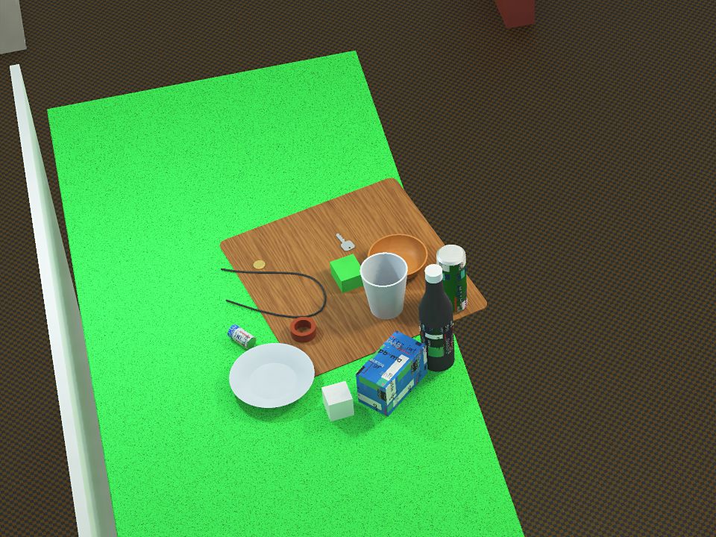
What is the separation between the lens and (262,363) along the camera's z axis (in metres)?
3.539

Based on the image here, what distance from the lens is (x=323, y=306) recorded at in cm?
363.1

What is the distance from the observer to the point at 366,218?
12.440 feet

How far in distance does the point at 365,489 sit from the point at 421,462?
0.110 metres

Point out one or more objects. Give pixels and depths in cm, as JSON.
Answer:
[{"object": "battery", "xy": [242, 336], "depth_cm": 356.6}, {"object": "bottle", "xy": [436, 321], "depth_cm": 341.4}]

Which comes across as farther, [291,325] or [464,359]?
[464,359]

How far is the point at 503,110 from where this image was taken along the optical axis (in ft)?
17.111

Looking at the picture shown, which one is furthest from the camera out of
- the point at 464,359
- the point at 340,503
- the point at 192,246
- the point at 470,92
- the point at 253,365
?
the point at 470,92

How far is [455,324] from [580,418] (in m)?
0.411

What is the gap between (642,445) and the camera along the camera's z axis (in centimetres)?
439.7

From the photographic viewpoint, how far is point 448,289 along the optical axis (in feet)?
11.659

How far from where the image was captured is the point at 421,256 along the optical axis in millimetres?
3688

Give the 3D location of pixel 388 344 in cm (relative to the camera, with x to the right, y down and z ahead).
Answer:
(5.3, 13.4, 346.0)

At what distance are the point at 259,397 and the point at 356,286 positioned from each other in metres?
0.313

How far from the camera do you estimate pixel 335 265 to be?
366.2cm

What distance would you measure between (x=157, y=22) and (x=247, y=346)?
2210 millimetres

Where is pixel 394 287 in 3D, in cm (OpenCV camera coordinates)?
(6.5, 3.4, 352.9)

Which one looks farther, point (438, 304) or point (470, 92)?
point (470, 92)
